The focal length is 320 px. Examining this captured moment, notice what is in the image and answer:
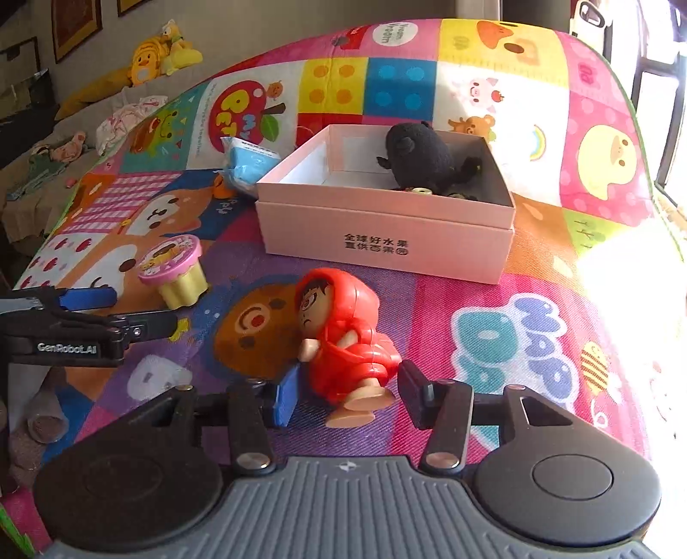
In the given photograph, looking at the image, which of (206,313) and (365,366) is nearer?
(365,366)

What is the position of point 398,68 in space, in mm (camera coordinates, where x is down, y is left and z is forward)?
(-312, -73, 370)

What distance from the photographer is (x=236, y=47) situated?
3.378 feet

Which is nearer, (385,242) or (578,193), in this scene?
(385,242)

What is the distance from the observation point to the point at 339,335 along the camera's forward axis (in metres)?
0.135

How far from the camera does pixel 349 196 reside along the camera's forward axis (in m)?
0.219

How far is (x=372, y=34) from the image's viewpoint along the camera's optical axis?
0.379 m

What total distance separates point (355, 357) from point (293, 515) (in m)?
0.085

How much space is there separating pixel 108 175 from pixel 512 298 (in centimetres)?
73.2

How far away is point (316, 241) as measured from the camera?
25.1 centimetres

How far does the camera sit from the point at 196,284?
22.3cm

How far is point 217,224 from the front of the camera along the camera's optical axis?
1.067ft

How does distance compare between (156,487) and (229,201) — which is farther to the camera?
(229,201)

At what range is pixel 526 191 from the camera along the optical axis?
0.385 meters

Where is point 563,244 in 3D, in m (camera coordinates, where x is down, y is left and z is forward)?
(-0.053, -0.251, 0.309)

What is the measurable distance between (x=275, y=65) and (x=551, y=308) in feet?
1.676

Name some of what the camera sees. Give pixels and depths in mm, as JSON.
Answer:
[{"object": "black plush", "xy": [419, 155], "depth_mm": 295}, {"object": "open pink box", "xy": [387, 232], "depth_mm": 229}]

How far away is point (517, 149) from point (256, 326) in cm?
40.4
